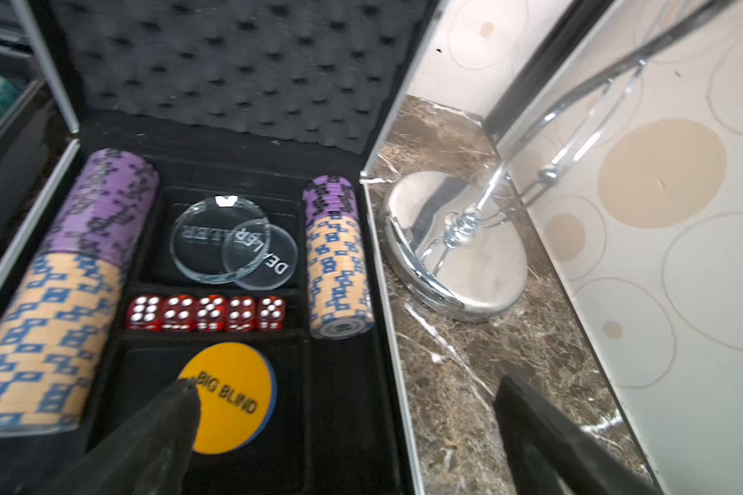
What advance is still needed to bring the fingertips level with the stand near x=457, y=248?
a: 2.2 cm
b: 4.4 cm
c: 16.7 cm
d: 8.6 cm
c: 16.7 cm
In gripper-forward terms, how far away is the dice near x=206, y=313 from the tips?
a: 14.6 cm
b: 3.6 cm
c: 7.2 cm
c: 7.2 cm
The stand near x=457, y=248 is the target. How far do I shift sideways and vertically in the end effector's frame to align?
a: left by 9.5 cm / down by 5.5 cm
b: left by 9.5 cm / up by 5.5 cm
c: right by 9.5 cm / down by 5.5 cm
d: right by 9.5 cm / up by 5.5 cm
c: right by 9.5 cm / down by 5.5 cm
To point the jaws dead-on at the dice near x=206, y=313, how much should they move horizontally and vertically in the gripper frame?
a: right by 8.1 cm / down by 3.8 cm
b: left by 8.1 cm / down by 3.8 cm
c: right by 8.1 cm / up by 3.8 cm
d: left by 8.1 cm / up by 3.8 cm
b: left by 8.1 cm / down by 3.8 cm
